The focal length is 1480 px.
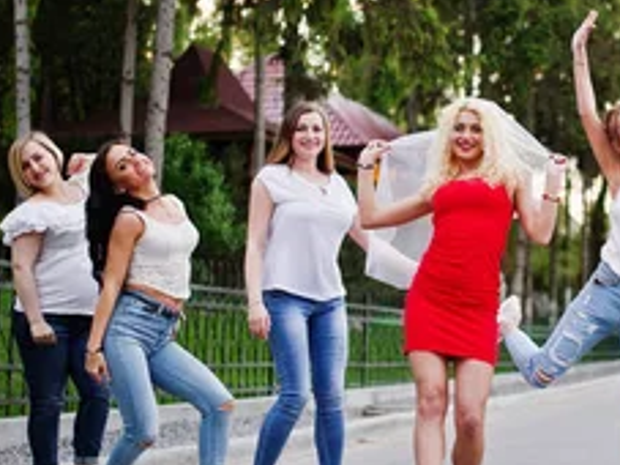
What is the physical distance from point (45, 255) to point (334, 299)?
1544 millimetres

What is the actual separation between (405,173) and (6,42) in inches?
1194

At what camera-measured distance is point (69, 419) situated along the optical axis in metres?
12.5

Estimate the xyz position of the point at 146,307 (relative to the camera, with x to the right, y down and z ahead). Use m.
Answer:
(-0.78, 0.36, 7.23)

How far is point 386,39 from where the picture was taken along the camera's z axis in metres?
22.3

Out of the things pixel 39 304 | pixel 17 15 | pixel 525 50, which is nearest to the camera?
pixel 39 304

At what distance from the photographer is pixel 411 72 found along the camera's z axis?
895 inches

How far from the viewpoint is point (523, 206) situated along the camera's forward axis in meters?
6.60

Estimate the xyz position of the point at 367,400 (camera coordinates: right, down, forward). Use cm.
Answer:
(74, 218, 1919)

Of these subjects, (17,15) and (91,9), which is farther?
(91,9)

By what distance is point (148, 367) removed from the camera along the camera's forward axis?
24.1ft

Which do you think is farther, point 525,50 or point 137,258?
point 525,50

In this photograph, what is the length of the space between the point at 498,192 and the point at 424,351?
79 centimetres

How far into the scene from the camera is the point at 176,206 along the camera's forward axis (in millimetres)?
7499

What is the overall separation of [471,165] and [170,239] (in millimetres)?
1549

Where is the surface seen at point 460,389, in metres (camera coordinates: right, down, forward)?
(0.67, 0.70, 6.54)

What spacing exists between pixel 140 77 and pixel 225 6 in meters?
10.5

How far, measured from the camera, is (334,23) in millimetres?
21017

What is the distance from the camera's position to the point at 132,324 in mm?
7200

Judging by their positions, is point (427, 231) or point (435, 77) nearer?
point (427, 231)

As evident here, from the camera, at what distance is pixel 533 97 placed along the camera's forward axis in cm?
3528

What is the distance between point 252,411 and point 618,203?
29.2 ft

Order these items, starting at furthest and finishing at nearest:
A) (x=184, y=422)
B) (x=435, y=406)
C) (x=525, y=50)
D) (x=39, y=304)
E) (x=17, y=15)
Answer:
1. (x=525, y=50)
2. (x=17, y=15)
3. (x=184, y=422)
4. (x=39, y=304)
5. (x=435, y=406)
